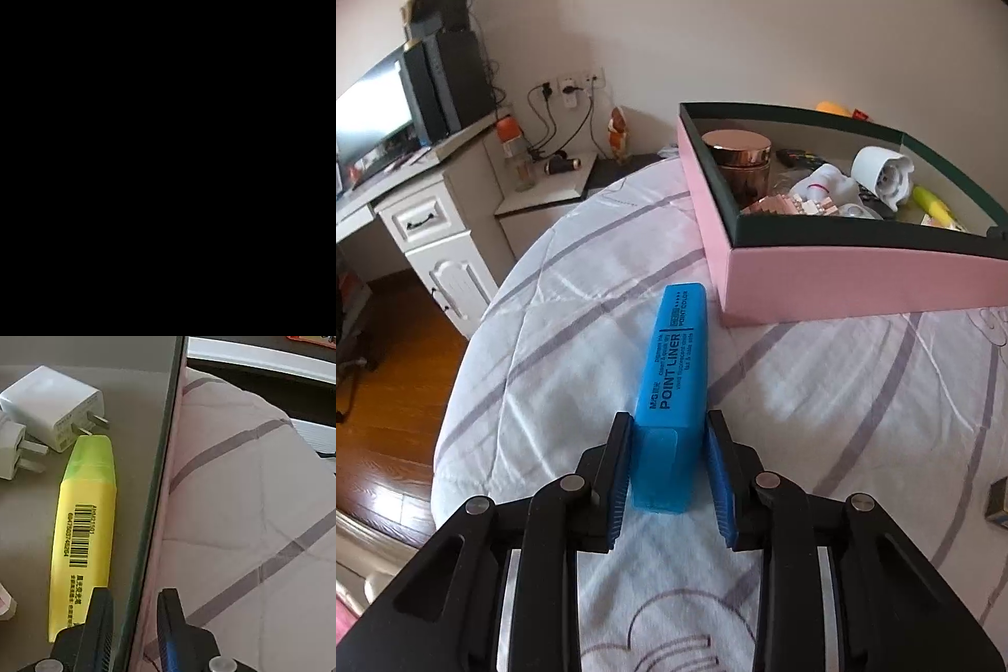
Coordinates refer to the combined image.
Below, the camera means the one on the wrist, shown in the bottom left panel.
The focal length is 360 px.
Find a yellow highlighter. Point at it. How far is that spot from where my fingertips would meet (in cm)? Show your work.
Where the fingertips would meet: at (134, 609), depth ≈ 12.9 cm
Yellow highlighter: at (83, 531), depth ≈ 15.1 cm
Ahead = object depth - fingertip depth = 15.1 - 12.9 = 2.2 cm
Right of the fingertips ≈ -2.1 cm
Down from the fingertips ≈ -2.8 cm
Straight-line distance = √(ahead² + right² + down²) = √(2.2² + (-2.1)² + (-2.8)²) = 4.1 cm
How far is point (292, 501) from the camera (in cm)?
17.4
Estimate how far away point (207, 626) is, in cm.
14.2
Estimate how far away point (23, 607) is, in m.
0.146
